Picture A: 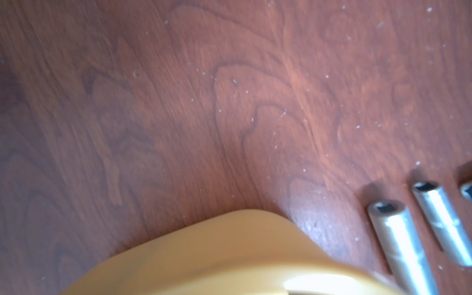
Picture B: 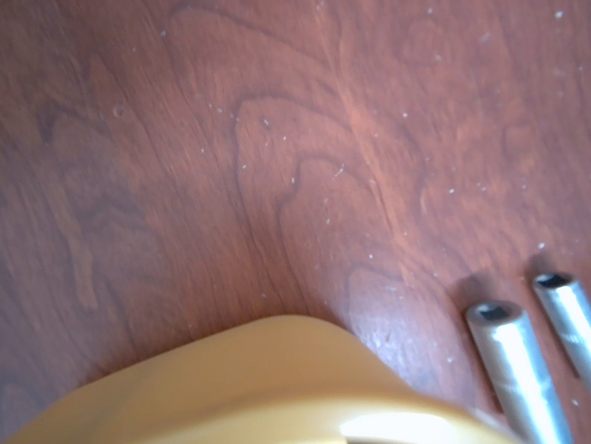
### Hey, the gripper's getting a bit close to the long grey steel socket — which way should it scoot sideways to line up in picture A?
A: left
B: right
B

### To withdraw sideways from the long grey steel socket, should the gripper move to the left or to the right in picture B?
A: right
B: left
B

